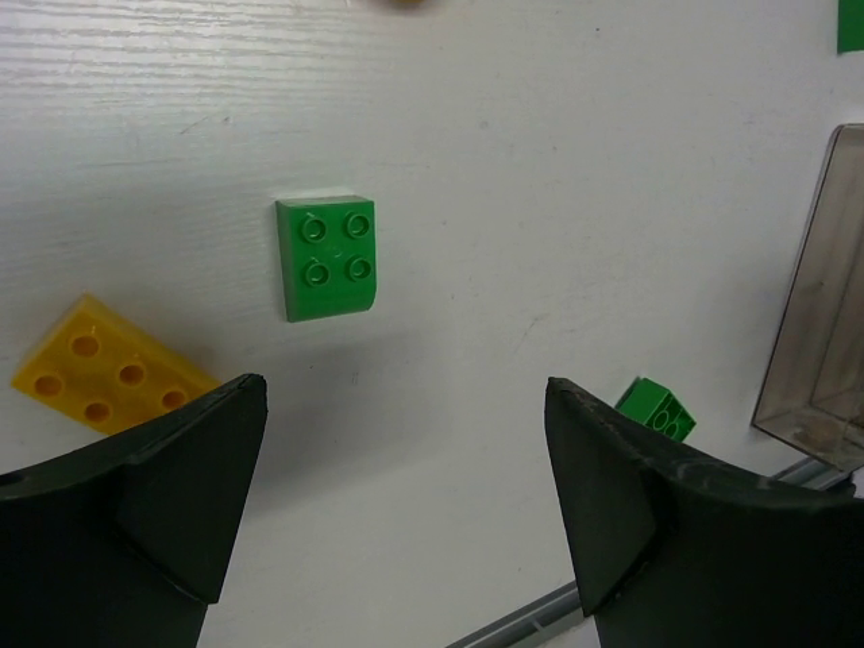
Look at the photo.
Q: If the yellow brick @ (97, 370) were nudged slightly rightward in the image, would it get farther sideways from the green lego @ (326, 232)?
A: No.
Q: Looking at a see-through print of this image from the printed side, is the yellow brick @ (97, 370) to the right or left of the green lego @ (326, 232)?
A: Left.
